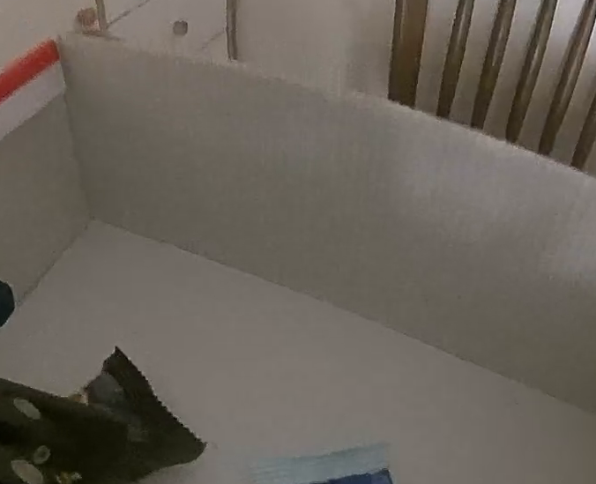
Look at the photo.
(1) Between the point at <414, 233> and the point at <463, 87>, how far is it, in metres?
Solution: 0.699 m
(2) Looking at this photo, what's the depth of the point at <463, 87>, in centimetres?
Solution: 87.0 cm
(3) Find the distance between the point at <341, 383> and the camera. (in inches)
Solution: 9.9 in
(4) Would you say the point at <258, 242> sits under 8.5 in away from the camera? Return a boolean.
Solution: false
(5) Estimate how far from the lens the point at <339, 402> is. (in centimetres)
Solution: 24.5 cm
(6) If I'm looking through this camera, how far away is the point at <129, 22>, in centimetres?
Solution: 77.6 cm
